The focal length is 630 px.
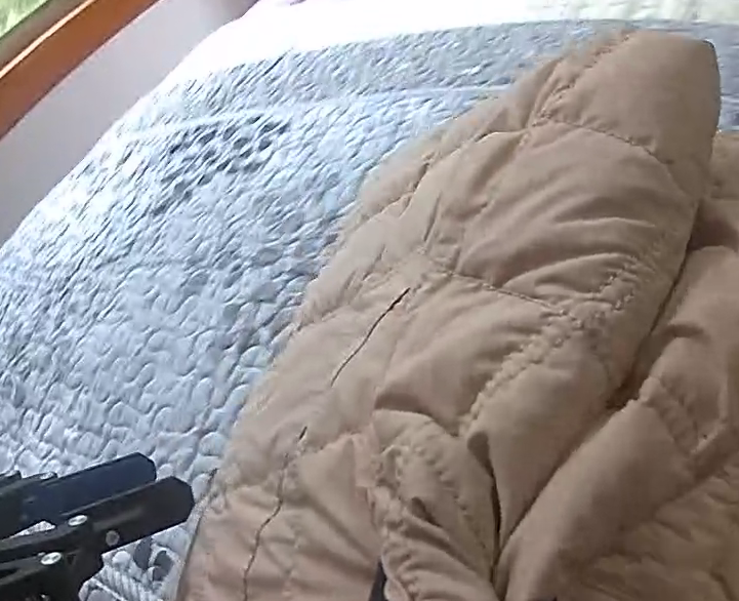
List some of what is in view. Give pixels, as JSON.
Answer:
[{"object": "jacket", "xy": [514, 362]}]

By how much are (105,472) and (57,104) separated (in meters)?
1.57

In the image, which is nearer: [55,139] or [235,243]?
[235,243]

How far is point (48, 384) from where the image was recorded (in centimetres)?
51.1

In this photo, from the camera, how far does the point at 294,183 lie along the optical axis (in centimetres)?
55.5

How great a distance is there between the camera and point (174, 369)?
1.471ft

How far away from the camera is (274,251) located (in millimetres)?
492

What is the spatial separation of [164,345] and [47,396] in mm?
136

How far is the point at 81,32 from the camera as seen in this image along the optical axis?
1.52 metres

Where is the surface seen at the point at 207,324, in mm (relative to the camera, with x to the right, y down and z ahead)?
(-123, 15, 465)

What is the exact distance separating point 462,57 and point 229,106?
29.5 cm

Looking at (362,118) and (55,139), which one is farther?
(55,139)

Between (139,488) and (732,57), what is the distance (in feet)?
1.85

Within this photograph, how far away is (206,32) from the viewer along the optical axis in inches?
73.02

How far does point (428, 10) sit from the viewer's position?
29.39 inches

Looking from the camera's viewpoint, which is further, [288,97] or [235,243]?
[288,97]

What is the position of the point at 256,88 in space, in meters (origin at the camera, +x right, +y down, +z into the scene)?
(-0.144, -0.266, 0.745)

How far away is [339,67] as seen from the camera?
699 mm
